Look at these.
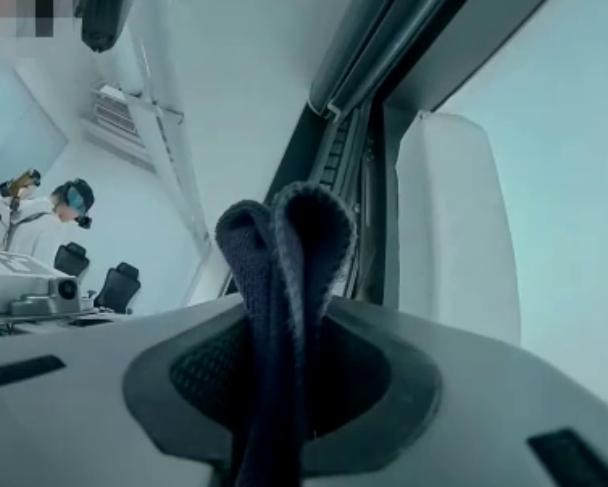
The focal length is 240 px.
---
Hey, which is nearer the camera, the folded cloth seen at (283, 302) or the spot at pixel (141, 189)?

folded cloth seen at (283, 302)

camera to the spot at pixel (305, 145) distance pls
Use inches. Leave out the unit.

8.3

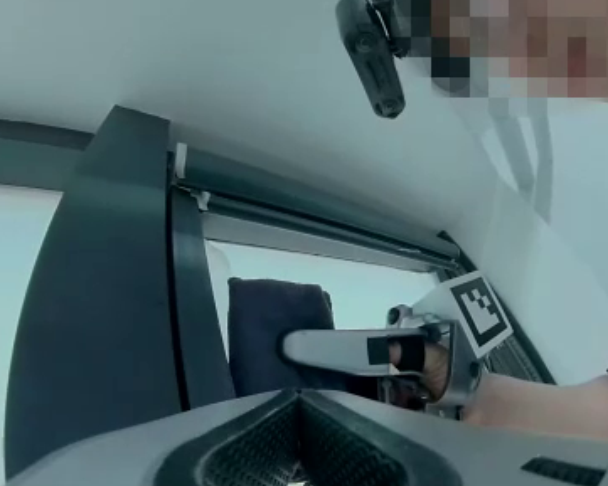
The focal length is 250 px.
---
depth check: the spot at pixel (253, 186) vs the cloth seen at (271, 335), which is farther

spot at pixel (253, 186)

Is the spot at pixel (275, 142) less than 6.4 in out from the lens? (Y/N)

N

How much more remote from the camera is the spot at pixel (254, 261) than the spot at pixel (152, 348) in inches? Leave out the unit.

10.6

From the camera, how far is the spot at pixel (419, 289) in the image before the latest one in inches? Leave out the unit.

6.2

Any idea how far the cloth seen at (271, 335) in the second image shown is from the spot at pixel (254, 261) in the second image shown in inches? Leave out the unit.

8.7

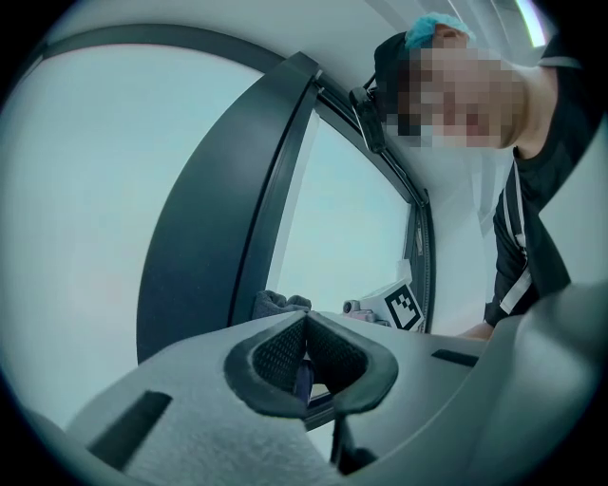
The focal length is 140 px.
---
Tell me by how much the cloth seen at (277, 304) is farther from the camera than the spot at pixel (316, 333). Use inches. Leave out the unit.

2.3

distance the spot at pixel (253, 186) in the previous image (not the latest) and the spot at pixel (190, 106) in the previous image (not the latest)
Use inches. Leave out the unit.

5.6

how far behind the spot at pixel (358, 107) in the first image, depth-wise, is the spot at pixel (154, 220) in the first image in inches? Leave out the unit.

121.7

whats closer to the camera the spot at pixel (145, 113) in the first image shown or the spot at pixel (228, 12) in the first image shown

spot at pixel (228, 12) in the first image shown

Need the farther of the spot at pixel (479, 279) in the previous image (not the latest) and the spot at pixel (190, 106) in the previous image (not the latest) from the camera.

spot at pixel (190, 106) in the previous image (not the latest)

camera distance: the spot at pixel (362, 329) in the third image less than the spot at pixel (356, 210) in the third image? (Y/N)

Y

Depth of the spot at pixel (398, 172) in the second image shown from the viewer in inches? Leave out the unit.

20.4

